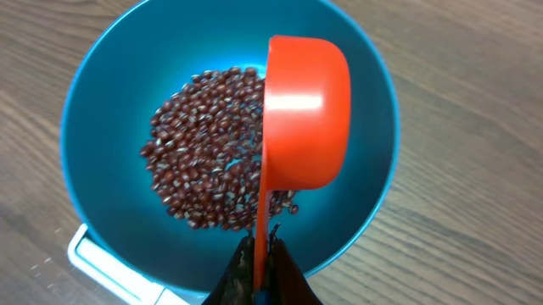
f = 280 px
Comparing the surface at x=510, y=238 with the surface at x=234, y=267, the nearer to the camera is the surface at x=234, y=267.
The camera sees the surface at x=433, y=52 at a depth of 260 mm.
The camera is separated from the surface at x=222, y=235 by 177 mm.
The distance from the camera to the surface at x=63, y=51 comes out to 262 mm.
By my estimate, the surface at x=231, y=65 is 207 mm from the camera.
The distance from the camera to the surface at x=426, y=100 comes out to 248 mm.
